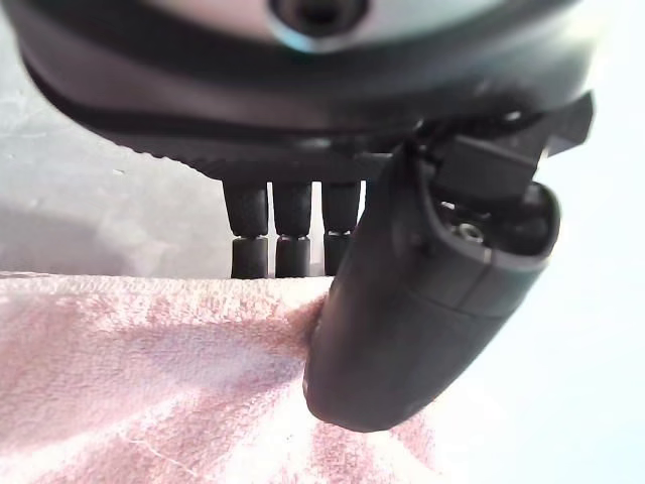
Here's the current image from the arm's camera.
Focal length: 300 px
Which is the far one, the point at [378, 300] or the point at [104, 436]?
the point at [104, 436]
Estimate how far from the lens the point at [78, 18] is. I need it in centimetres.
4.4 cm
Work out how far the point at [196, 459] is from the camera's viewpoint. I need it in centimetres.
10.5 cm
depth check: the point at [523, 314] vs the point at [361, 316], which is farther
the point at [523, 314]
